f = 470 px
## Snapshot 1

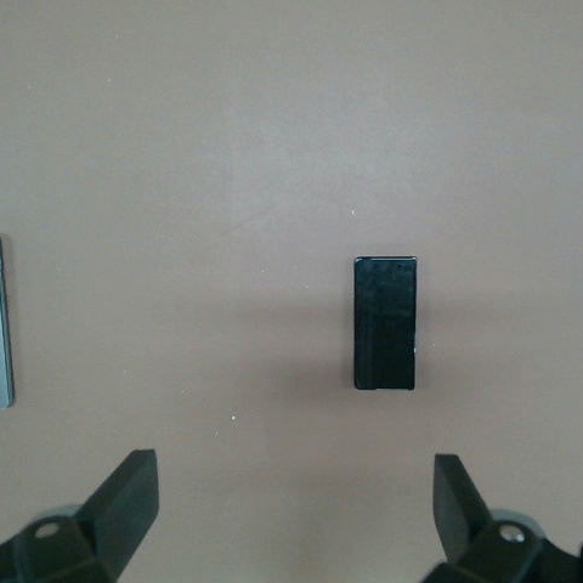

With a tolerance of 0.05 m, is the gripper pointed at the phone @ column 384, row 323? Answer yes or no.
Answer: No
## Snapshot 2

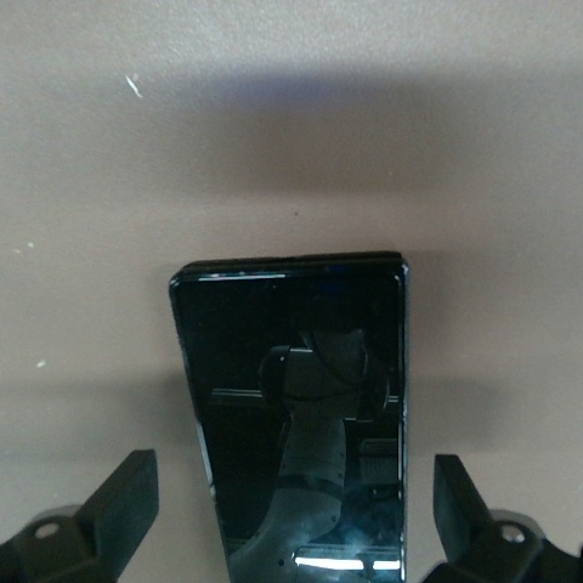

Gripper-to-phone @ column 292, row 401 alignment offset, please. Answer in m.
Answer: Left 0.002 m; up 0.026 m
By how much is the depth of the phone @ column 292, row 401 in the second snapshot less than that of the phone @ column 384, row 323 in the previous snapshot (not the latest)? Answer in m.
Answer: 0.390 m
